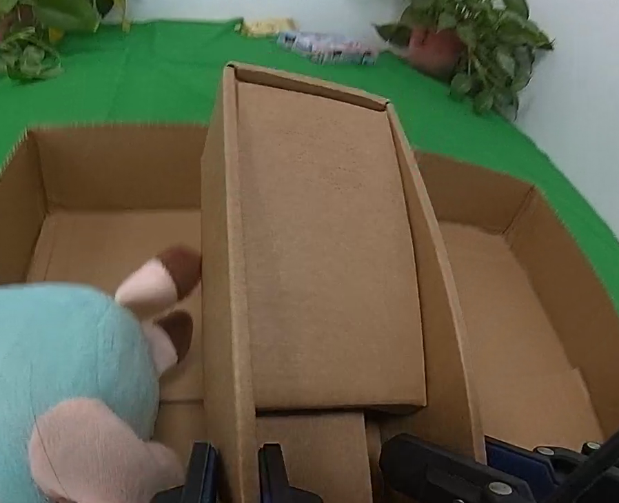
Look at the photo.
Say the depth of the spot at pixel column 258, row 404. Use centimetres.
Answer: The camera is 12.9 cm from the spot at pixel column 258, row 404.
In this picture, how far from the camera is the spot at pixel column 571, row 319, in centimetres?
Answer: Estimated at 32.9 cm.
Locate the plush toy and estimate the distance from the camera (centimetres). Write 'None' for anything that's not in the picture.
Answer: column 41, row 391, 9.8 cm
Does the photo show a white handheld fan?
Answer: No
